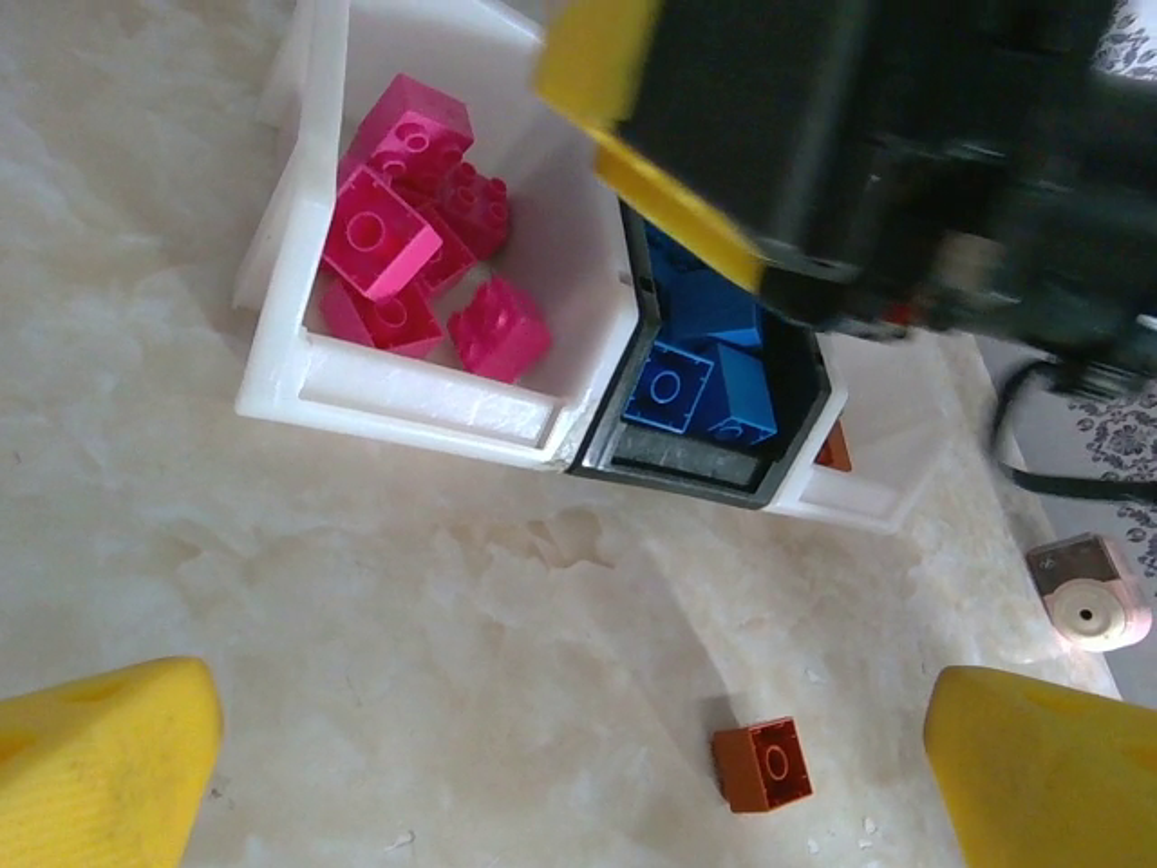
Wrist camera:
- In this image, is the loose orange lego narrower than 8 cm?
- yes
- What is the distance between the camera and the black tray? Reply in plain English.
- About 31.5 cm from the camera.
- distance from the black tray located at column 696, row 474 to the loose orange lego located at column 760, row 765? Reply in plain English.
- ~12.2 cm
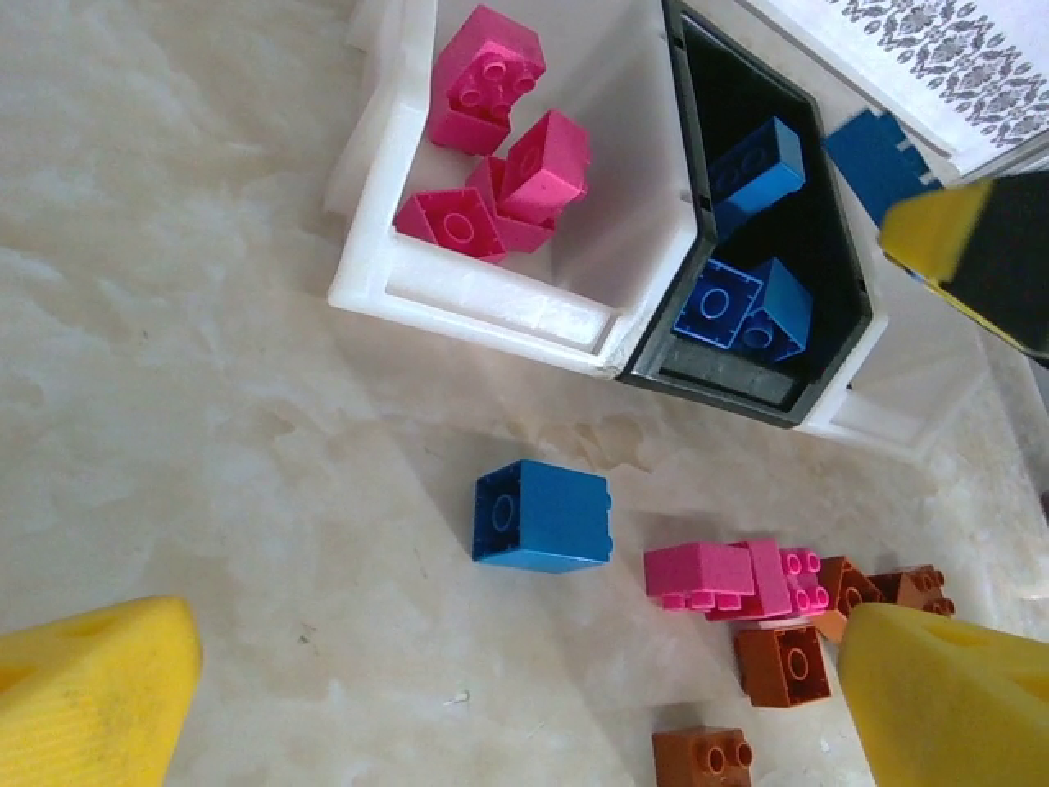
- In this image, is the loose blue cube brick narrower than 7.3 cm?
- yes
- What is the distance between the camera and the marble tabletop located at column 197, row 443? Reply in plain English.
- About 19.6 cm from the camera.
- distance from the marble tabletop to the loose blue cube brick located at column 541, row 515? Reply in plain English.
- ~11.1 cm
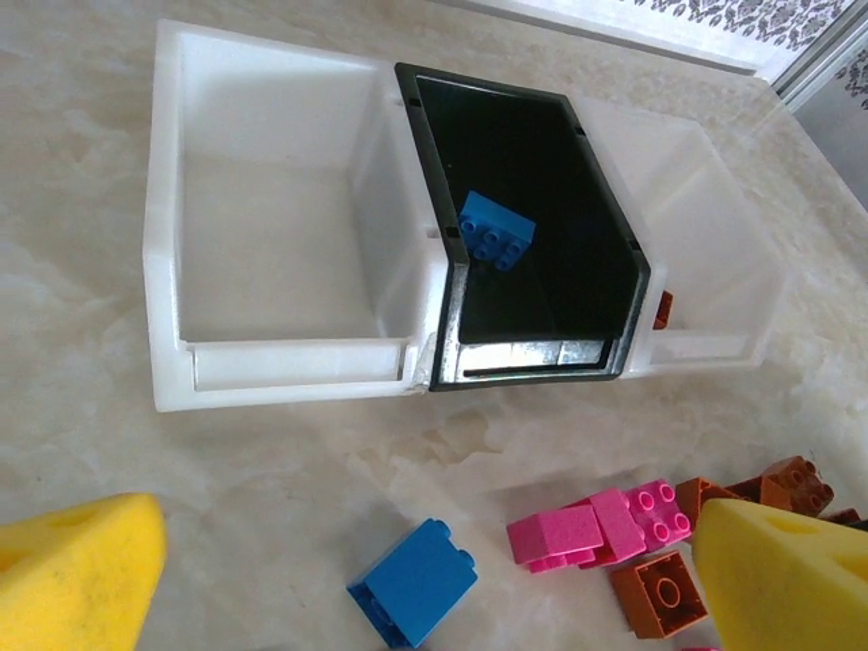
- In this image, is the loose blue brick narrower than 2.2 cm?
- no
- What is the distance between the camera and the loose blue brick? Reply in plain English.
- About 21.1 cm from the camera.
